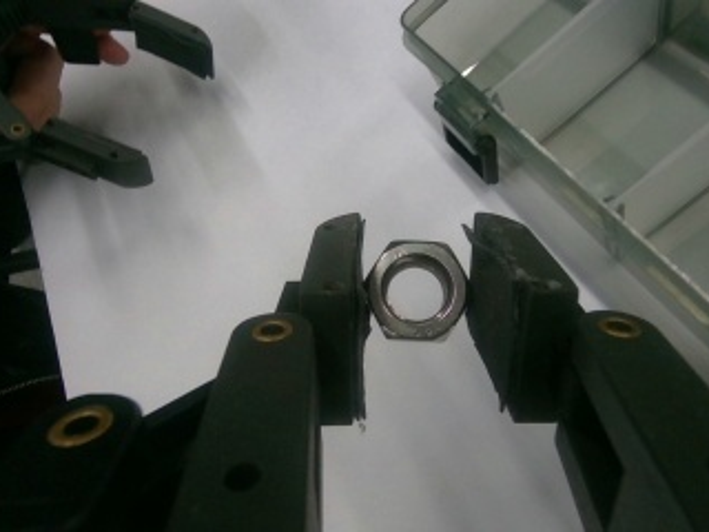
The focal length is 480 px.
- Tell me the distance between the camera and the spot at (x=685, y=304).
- The spot at (x=685, y=304) sits about 4.2 inches away.
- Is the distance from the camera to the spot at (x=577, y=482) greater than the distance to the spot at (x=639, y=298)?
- No
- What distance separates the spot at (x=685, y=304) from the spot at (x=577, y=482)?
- Just about 2.5 inches.
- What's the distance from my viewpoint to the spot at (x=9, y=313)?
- Maybe 16.5 inches.
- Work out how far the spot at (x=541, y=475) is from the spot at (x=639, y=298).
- Looks like 2.3 inches.
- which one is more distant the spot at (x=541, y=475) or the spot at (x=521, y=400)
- The spot at (x=541, y=475) is further.
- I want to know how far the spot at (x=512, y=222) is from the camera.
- About 3.8 inches.
